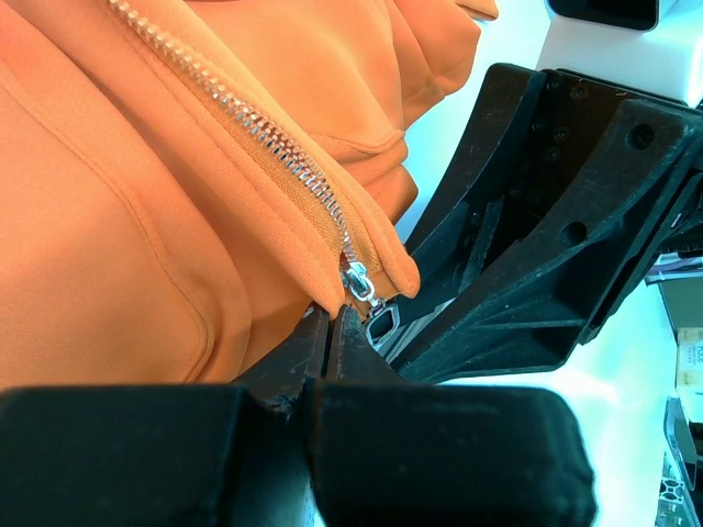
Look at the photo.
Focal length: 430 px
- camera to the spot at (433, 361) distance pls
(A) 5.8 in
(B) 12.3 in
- A
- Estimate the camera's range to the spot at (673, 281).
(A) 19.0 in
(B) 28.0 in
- B
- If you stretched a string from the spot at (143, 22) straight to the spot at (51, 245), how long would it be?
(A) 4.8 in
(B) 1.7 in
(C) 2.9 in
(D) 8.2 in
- C
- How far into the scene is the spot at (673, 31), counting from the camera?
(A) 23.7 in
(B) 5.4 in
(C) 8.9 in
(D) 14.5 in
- B
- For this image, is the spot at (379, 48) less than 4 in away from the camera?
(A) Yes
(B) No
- B
